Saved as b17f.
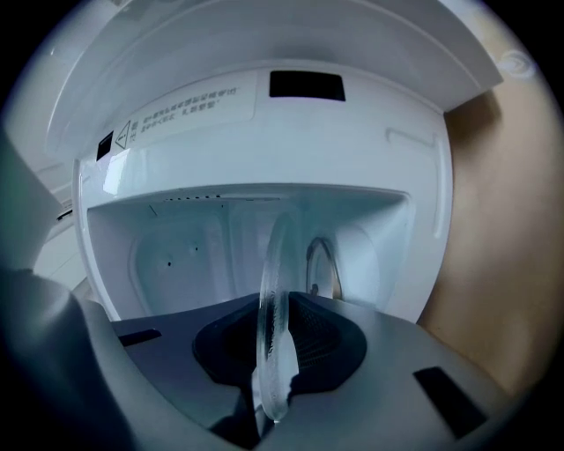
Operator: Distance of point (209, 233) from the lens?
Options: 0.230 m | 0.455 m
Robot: 0.230 m
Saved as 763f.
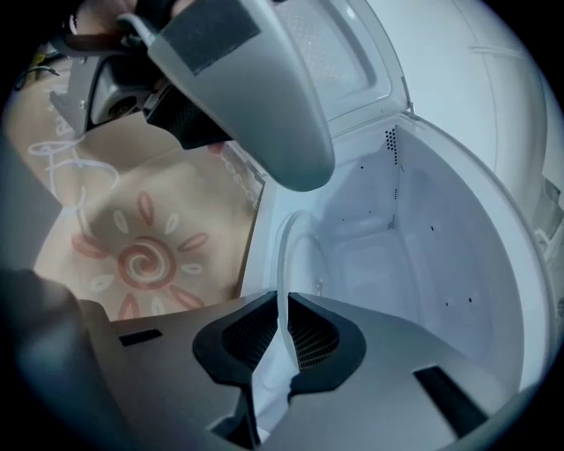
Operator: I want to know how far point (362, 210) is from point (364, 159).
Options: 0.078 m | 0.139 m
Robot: 0.139 m
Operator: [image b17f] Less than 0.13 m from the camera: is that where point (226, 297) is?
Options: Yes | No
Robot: No
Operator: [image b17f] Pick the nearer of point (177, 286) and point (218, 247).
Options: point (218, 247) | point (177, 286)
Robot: point (177, 286)
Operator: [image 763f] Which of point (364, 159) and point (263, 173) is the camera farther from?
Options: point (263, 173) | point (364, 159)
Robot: point (263, 173)
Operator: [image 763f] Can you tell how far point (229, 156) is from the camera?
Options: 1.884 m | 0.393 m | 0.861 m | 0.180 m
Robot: 0.180 m
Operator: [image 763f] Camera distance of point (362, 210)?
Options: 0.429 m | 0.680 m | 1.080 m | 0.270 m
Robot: 0.270 m
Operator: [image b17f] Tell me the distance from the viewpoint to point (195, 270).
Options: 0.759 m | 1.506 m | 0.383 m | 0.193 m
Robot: 0.193 m
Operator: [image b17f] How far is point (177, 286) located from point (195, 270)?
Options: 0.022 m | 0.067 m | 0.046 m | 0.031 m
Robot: 0.046 m
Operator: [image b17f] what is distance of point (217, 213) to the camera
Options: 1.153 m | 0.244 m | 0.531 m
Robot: 0.244 m
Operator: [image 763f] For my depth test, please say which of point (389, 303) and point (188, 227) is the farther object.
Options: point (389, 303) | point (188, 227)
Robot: point (389, 303)
